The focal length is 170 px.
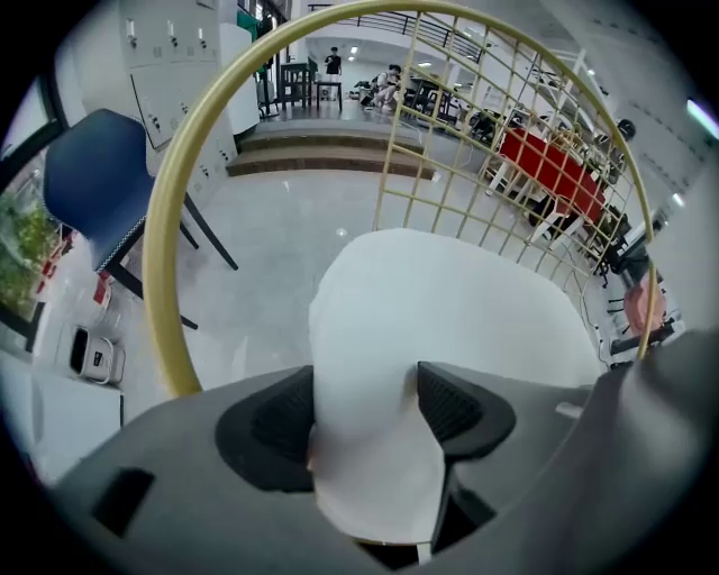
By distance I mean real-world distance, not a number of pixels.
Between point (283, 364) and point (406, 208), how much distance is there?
41.34 inches

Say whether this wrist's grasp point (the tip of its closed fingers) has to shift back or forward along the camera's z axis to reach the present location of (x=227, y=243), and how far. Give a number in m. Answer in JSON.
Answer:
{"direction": "forward", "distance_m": 0.585}

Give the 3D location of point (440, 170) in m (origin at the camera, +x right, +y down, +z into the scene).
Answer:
(0.816, -1.203, 1.507)

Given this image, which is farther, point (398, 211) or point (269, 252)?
point (398, 211)

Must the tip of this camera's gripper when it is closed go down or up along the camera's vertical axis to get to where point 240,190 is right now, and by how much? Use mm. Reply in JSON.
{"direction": "up", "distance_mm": 700}

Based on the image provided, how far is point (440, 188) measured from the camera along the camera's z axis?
1263 millimetres

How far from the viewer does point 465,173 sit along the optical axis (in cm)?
163.9

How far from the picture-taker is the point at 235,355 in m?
0.465

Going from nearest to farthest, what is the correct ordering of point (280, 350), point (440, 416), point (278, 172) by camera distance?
1. point (440, 416)
2. point (280, 350)
3. point (278, 172)

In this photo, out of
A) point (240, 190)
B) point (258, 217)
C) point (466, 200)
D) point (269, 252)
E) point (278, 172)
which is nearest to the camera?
point (269, 252)

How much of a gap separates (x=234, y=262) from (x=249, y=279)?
0.330 feet

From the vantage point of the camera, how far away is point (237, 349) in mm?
477

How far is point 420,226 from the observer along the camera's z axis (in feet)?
3.079

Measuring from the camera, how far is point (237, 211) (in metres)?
0.818

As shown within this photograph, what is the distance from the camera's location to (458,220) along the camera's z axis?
103.7 centimetres

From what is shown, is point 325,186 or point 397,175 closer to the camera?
point 325,186

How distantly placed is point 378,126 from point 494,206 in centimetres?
141.3

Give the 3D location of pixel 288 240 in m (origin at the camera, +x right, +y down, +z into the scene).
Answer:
(-0.350, -0.201, 0.742)

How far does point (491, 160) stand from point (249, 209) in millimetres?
2648

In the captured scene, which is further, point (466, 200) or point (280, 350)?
point (466, 200)

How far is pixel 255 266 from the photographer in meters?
0.648

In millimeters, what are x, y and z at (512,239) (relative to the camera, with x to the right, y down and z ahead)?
(1169, -347, 1057)

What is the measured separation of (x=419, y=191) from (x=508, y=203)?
1.232 m

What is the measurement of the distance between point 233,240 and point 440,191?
4.857ft

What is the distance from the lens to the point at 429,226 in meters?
0.954

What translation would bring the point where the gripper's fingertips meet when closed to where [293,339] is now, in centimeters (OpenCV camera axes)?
(-24.0, 13.3, 41.9)

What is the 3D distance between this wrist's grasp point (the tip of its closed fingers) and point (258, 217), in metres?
0.996
